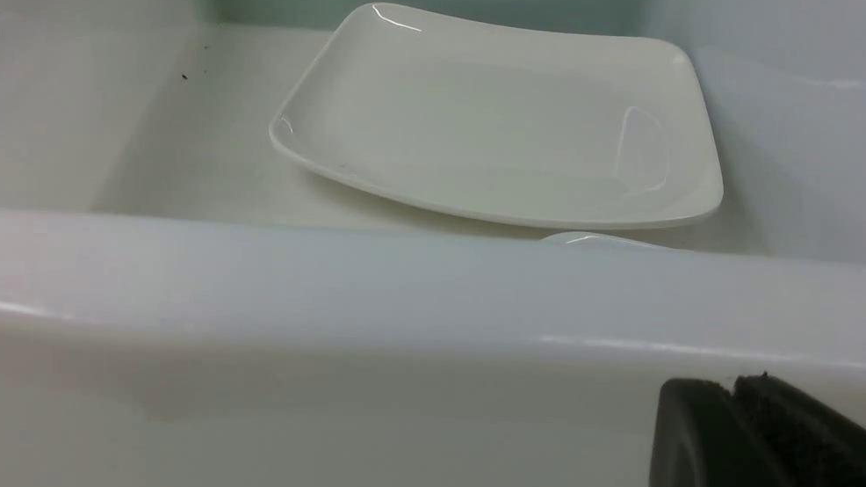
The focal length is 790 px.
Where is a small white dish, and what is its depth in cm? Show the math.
Position in the image: (512, 126)
Endpoints: (293, 93), (715, 149)
Size in pixels = sqrt((715 - 293)**2 + (149 - 93)**2) = 426 px
Actual size ~ 24.6 cm
Depth = focal length * actual size / size in pixels = 790 * 24.6 / 426 = 45.6 cm
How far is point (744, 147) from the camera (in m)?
0.430
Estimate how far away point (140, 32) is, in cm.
45.6
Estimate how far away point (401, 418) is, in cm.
14.0
